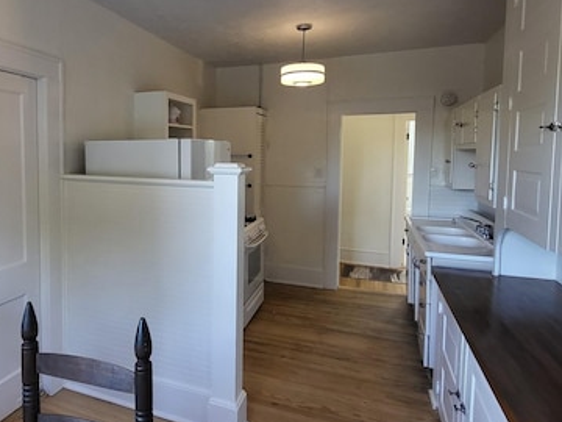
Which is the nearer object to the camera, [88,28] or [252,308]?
[88,28]

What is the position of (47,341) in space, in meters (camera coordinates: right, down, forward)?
(-1.50, 0.82, 2.49)

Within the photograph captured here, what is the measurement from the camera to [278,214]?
487 centimetres

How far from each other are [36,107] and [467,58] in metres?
3.85

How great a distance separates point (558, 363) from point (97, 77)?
9.31 feet

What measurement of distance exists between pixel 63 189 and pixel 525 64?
102 inches

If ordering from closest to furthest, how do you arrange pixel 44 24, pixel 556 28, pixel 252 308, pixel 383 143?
pixel 556 28 < pixel 44 24 < pixel 252 308 < pixel 383 143

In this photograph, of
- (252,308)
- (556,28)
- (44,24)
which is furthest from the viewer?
(252,308)

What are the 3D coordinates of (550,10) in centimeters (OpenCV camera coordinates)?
(106, -83, 180)

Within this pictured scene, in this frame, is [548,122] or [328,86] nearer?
[548,122]

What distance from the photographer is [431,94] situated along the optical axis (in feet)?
14.1

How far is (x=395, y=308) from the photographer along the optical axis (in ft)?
14.3

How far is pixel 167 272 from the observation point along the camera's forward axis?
7.60 feet

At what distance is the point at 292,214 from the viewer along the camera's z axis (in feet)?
15.9

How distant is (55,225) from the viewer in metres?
2.40

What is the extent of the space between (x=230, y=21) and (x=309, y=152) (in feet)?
6.44

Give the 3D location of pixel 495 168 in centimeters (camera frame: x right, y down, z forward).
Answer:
(116, -26, 253)

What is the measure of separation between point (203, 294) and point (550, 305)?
1.62 metres

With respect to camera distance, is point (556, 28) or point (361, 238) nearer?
point (556, 28)

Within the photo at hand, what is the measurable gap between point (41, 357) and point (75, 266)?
158cm

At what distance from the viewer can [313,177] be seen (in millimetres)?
4727

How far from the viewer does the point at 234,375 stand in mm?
2246

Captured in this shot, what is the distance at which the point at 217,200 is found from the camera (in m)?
2.10
